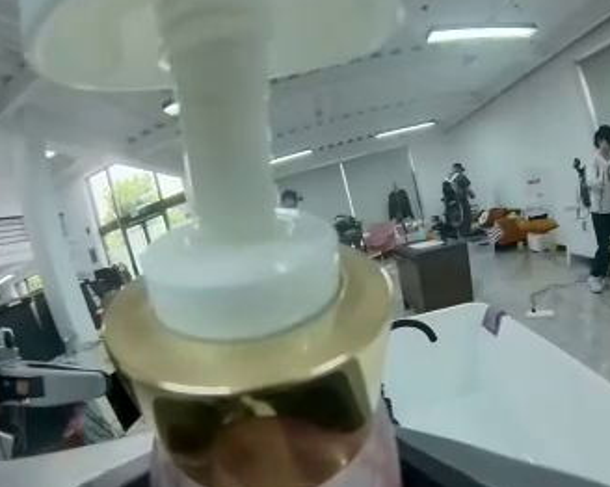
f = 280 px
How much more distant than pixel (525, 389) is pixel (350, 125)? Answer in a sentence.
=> It's 451 centimetres deeper.
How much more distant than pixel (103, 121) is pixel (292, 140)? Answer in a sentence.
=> It's 275 centimetres deeper.
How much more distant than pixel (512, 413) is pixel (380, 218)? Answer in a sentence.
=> It's 544 centimetres deeper.
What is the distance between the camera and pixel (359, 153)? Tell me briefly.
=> Approximately 619 centimetres.
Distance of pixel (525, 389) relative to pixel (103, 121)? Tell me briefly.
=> Somewhere around 414 centimetres.
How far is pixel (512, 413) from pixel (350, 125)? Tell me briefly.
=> Roughly 544 centimetres in a straight line.
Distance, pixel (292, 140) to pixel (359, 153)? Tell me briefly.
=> Estimated: 165 centimetres.
